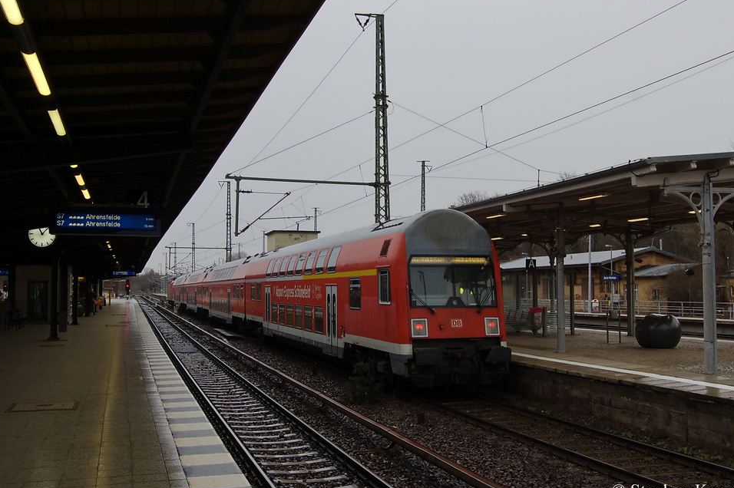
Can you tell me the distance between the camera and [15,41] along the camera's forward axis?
6194mm

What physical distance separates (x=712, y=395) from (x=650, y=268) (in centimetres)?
3649

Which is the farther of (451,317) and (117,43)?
(451,317)

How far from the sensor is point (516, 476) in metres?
6.95

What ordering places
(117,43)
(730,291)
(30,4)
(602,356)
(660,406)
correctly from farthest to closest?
(730,291) → (602,356) → (660,406) → (117,43) → (30,4)

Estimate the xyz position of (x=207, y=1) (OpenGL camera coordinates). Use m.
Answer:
(-1.52, 2.32, -6.06)

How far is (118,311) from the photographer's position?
4966 centimetres

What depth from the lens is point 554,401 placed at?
11.0m

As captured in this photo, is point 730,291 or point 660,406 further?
point 730,291

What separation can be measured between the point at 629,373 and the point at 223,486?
22.8 ft

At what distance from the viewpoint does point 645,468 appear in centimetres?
726

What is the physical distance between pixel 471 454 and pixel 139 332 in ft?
72.5

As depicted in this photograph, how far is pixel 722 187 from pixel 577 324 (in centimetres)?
1742

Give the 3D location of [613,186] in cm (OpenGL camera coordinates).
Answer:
(475, 110, -1218)

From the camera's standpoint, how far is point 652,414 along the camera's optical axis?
884cm

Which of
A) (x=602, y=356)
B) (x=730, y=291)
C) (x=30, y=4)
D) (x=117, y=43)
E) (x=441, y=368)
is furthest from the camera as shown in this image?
(x=730, y=291)

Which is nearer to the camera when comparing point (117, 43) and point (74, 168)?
point (117, 43)

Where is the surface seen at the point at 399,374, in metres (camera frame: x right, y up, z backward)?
(0.54, -2.17, -10.50)

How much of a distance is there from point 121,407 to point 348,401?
3.64 m

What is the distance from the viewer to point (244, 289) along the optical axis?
23.3m

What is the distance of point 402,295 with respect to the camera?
10454 mm

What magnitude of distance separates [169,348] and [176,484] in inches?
587

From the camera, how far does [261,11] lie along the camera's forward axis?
644cm
